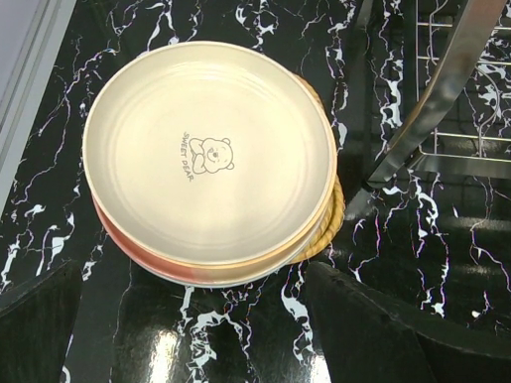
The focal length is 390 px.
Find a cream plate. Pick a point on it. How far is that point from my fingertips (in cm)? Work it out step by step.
Where the fingertips would meet: at (196, 274), depth ≈ 14.9 cm
Cream plate: at (210, 151), depth ≈ 32.5 cm
Forward = object depth − fingertip depth = 32.5 − 14.9 = 17.6 cm
Right of the fingertips ≈ 0.9 cm
Down from the fingertips ≈ -8.0 cm
Straight-line distance = √(forward² + right² + down²) = √(17.6² + 0.9² + (-8.0)²) = 19.4 cm
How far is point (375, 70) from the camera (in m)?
0.423
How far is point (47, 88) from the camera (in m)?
0.458
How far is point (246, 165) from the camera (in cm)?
32.1
